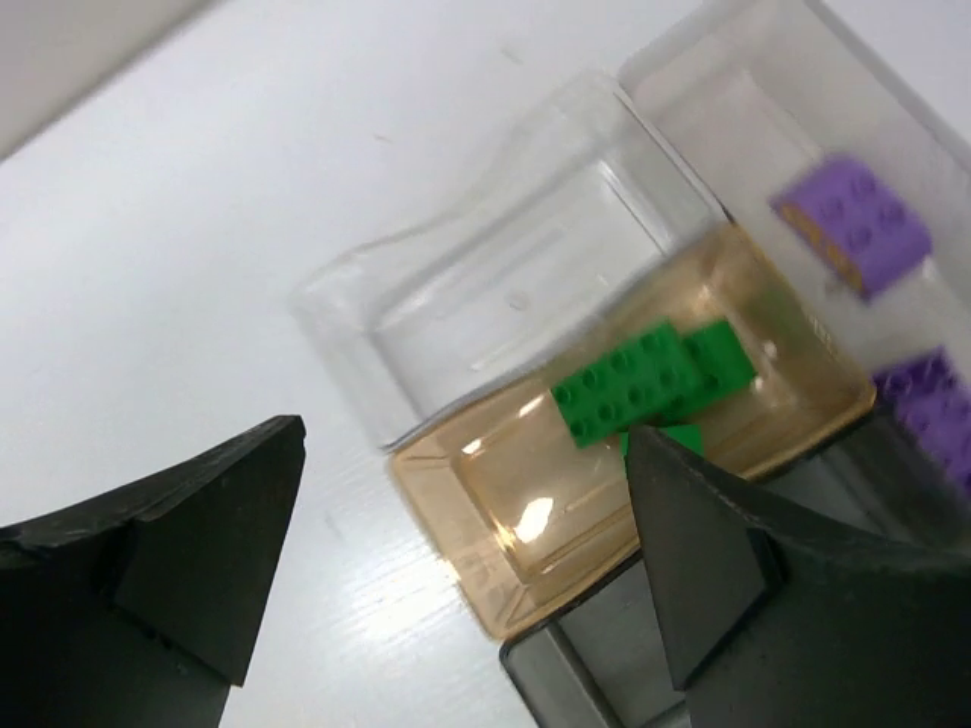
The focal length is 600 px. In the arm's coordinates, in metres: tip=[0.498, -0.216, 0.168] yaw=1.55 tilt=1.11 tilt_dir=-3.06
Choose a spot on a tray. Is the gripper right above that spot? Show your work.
Tray: at (501, 531)
Where the gripper would land: (535, 467)
Gap right in the picture ≈ -0.016 m
Gap up in the picture ≈ -0.031 m
Picture right, in the arm's axes = (cos(yaw), sin(yaw)) = (cos(1.55), sin(1.55)) = (0.021, 1.000)
Picture up, in the arm's axes = (-sin(yaw), cos(yaw)) = (-1.000, 0.021)
Move = gap right × picture right + gap up × picture up = -0.016 × (0.021, 1.000) + (-0.031) × (-1.000, 0.021) = (0.031, -0.017) m
Target = tip + move = (0.498, -0.216) + (0.031, -0.017) = (0.529, -0.233) m
Distance to move = √(0.031² + (-0.017)²) = 0.035 m
Lined up (within 0.02 m)? 0.035 ≥ 0.02, so no
